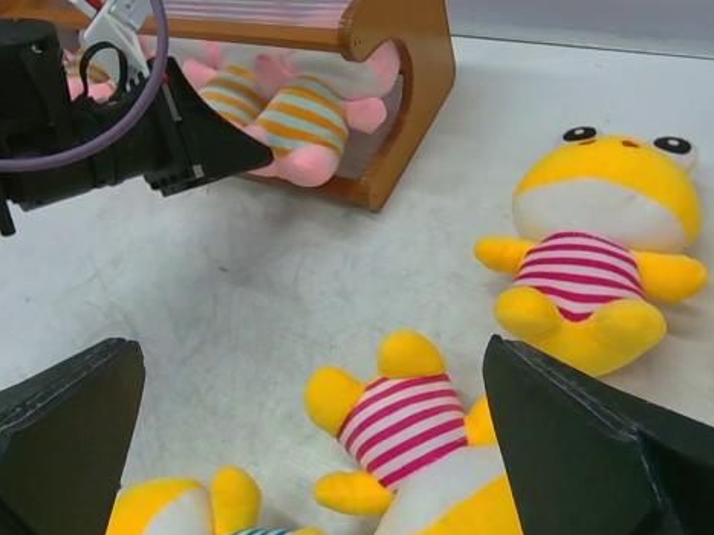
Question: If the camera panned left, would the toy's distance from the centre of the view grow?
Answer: yes

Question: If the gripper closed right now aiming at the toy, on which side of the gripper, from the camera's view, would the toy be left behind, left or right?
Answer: right

